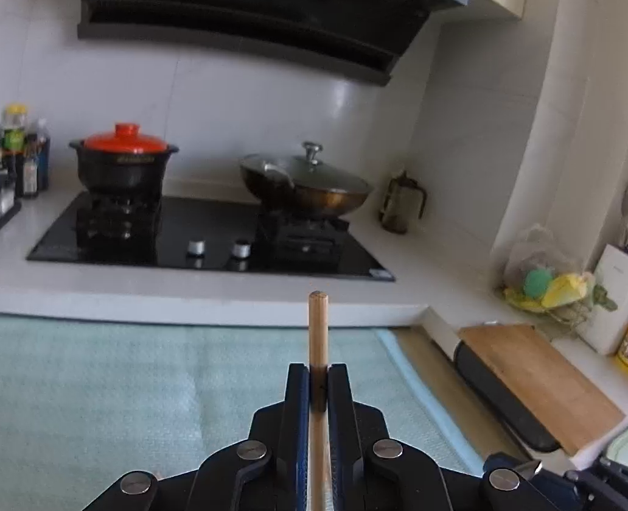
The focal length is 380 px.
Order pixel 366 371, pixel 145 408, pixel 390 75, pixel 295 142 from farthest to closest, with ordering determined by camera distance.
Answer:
1. pixel 295 142
2. pixel 390 75
3. pixel 366 371
4. pixel 145 408

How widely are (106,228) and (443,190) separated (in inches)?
35.39

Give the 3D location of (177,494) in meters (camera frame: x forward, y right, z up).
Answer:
(0.065, -0.030, -0.051)

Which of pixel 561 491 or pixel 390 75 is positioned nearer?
pixel 561 491

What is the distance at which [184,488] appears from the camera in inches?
2.65

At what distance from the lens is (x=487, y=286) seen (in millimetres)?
902

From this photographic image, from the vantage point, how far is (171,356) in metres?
0.52

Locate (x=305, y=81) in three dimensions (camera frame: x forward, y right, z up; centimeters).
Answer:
(103.5, -2.6, 51.6)

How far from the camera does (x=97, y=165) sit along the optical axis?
2.171ft

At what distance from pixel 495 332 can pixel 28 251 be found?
90.9 centimetres

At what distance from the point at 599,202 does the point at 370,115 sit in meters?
0.73

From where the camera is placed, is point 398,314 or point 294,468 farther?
point 398,314

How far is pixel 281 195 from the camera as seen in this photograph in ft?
2.55

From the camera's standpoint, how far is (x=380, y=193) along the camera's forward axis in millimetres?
1261

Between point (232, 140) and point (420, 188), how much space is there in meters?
0.59

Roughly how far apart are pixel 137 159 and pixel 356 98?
0.71m

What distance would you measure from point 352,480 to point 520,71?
40.02 inches

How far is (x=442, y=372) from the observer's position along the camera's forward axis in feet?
2.10

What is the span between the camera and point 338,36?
0.88 m

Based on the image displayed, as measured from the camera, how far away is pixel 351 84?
1.08 meters

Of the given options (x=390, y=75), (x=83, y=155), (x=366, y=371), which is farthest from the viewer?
(x=390, y=75)

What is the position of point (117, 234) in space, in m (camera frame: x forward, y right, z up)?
(0.702, -0.406, 0.049)

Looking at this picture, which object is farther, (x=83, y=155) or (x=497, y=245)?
(x=497, y=245)
